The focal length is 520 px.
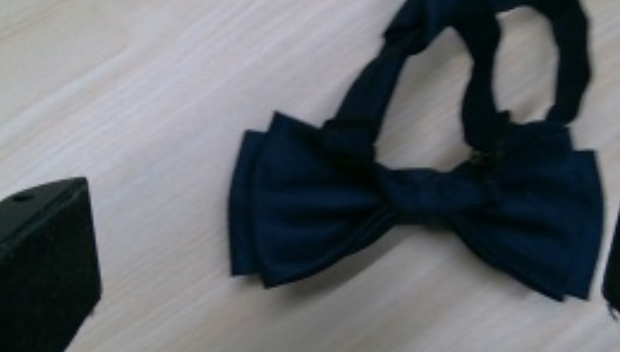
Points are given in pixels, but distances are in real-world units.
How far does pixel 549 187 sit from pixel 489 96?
34 millimetres

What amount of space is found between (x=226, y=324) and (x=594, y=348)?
11.6cm

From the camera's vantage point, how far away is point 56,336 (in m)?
0.080

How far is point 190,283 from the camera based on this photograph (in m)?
0.166

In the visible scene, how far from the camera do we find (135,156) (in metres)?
0.175

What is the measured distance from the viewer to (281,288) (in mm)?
164

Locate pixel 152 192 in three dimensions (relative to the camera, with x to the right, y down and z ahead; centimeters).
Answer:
(-5.2, 0.6, 17.3)

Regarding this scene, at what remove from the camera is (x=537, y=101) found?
177 mm

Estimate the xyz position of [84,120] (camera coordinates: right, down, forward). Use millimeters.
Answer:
(-77, -19, 179)

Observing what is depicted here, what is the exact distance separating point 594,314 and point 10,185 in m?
0.195

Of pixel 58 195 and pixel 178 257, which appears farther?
pixel 178 257

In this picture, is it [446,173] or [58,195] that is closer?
[58,195]

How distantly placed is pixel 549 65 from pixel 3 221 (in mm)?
170

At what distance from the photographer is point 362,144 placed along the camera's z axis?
144 millimetres

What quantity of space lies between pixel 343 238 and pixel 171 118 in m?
0.072

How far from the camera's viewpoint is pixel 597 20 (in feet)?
0.598

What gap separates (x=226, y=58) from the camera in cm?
18.2

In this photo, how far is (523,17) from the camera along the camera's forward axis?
18.3 centimetres

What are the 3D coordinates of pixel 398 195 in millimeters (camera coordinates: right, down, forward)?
(26, 6, 152)

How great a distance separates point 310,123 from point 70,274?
0.345 feet

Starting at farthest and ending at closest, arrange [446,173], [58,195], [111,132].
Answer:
[111,132]
[446,173]
[58,195]

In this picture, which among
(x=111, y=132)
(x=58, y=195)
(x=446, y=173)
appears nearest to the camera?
(x=58, y=195)
